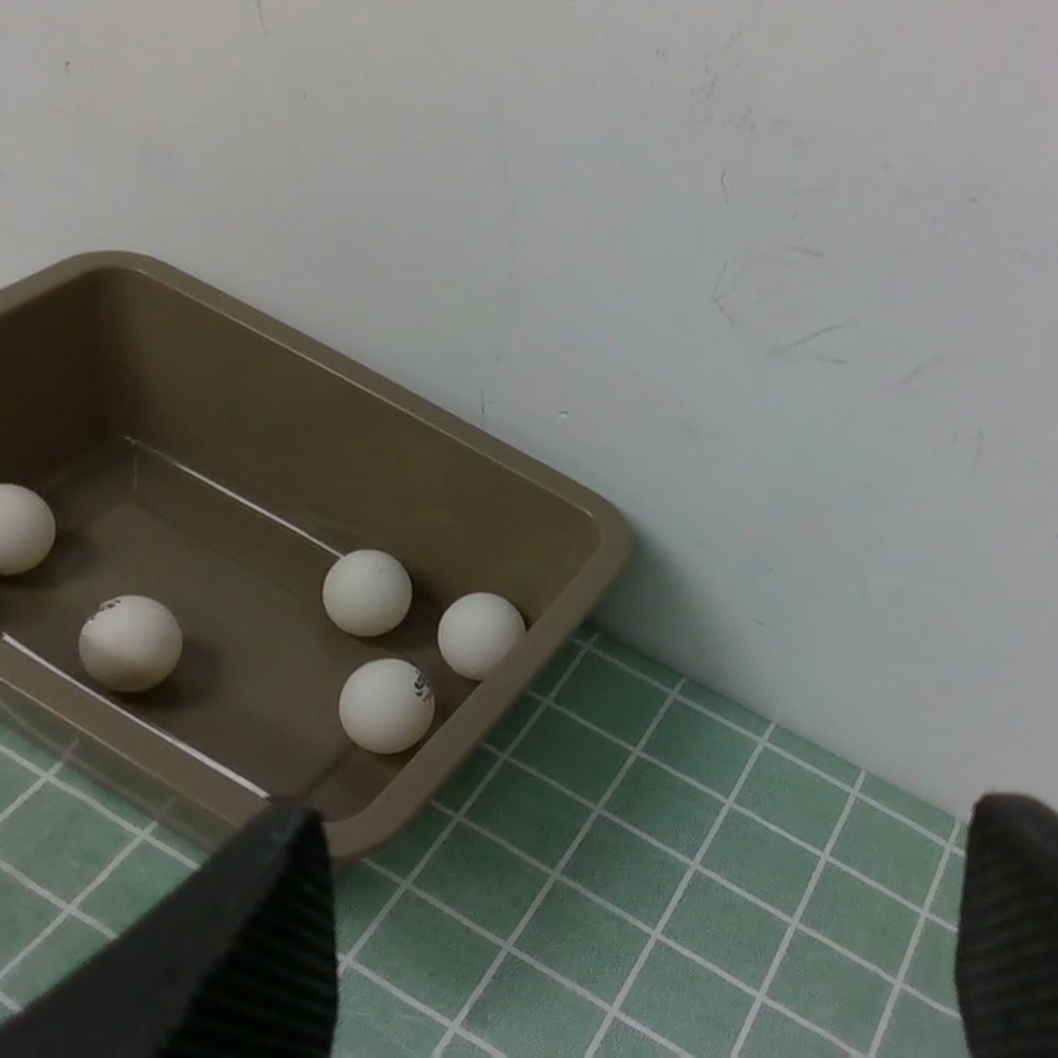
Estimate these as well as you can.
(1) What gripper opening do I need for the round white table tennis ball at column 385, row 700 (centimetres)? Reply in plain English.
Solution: In reality, the round white table tennis ball at column 385, row 700 is 3.9 cm wide.
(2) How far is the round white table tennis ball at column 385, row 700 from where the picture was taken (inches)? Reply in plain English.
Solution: The estimated depth of the round white table tennis ball at column 385, row 700 from the camera is 21.7 in.
